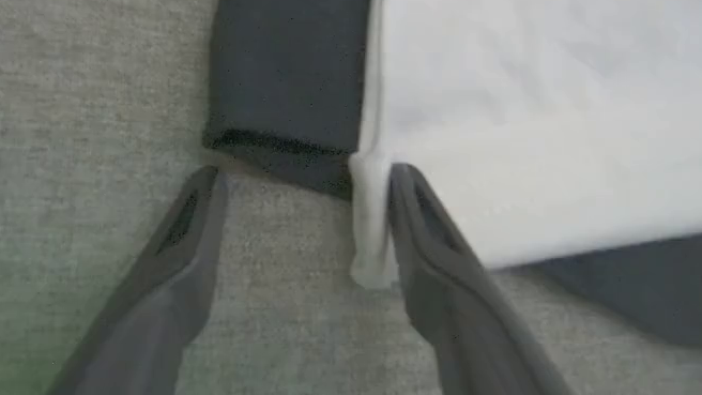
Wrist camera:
<question>Checking: how far is the garment located at (619, 25) from my camera right now?
[A] 0.160 m
[B] 0.348 m</question>
<answer>[A] 0.160 m</answer>
<question>distance camera the spot at (646, 354)
[A] 0.144 m
[B] 0.046 m
[C] 0.026 m
[D] 0.081 m</question>
<answer>[A] 0.144 m</answer>
<question>How far is the spot at (652, 30) from where the picture was taken?
[A] 0.052 m
[B] 0.092 m
[C] 0.029 m
[D] 0.165 m</question>
<answer>[D] 0.165 m</answer>
<question>Looking at this photo, what's the depth of the spot at (698, 112)?
[A] 0.747 m
[B] 0.448 m
[C] 0.161 m
[D] 0.268 m</question>
<answer>[C] 0.161 m</answer>
<question>The garment located at (619, 25) and the spot at (646, 354): distance?
[A] 0.055 m
[B] 0.092 m</question>
<answer>[B] 0.092 m</answer>
<question>0.06 m — is the spot at (545, 57) closer than that to the camera?
[A] Yes
[B] No</question>
<answer>[B] No</answer>
<question>Any idea how far the spot at (664, 373) is from the spot at (698, 112)?
[A] 0.074 m
[B] 0.034 m
[C] 0.016 m</question>
<answer>[A] 0.074 m</answer>
<question>The spot at (101, 263) vs the spot at (664, 373), which is nearer the lens?
[A] the spot at (664, 373)
[B] the spot at (101, 263)</question>
<answer>[B] the spot at (101, 263)</answer>
